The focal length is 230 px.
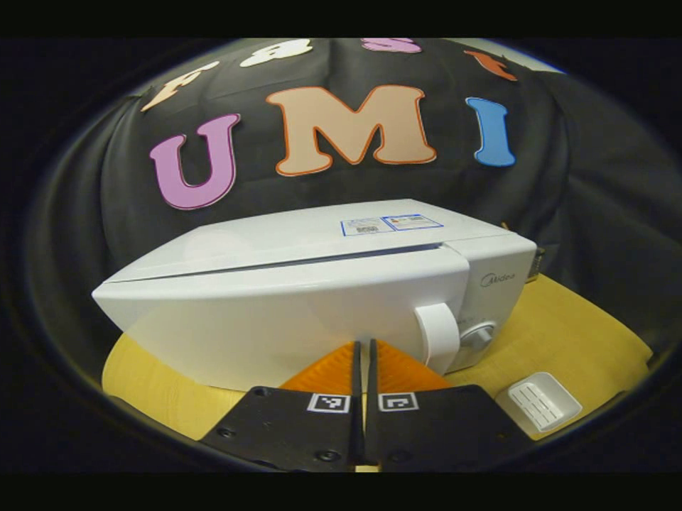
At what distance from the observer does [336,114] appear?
0.399 m

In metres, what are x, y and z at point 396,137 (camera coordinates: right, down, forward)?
(0.115, -0.298, 0.427)

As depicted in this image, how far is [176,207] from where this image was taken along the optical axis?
0.454 metres

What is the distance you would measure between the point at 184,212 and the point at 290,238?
1.531ft

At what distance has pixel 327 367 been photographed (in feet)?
0.345

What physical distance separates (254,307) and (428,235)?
13.3 cm

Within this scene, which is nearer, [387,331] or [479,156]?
[387,331]

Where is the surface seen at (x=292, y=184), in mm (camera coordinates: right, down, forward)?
(-108, -174, 462)

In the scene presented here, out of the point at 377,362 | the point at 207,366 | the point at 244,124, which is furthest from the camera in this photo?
the point at 244,124

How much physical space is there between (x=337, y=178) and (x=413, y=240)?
36.2 cm

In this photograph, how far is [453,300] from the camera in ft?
0.434

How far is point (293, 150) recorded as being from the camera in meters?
0.429

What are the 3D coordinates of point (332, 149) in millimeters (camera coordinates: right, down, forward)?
(-23, -257, 436)

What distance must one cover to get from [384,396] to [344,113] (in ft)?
1.719

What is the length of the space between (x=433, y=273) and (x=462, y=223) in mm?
96

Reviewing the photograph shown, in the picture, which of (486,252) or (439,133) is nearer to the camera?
(486,252)

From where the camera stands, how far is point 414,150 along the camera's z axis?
0.443m

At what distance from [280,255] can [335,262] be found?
42 mm

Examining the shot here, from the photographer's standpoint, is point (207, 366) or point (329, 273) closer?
point (329, 273)

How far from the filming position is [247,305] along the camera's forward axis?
0.405 feet

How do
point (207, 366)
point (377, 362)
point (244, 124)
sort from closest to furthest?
1. point (377, 362)
2. point (207, 366)
3. point (244, 124)

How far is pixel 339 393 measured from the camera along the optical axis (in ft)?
0.266

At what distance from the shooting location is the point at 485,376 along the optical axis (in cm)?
22.3
